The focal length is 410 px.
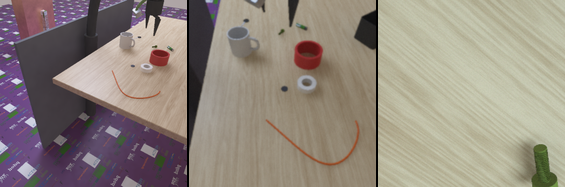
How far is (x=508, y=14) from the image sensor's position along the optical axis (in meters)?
0.206

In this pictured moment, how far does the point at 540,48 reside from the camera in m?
0.215

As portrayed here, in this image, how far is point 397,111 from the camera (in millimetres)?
229

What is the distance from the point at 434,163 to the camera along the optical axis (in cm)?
24.6

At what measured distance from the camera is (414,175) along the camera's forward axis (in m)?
0.250
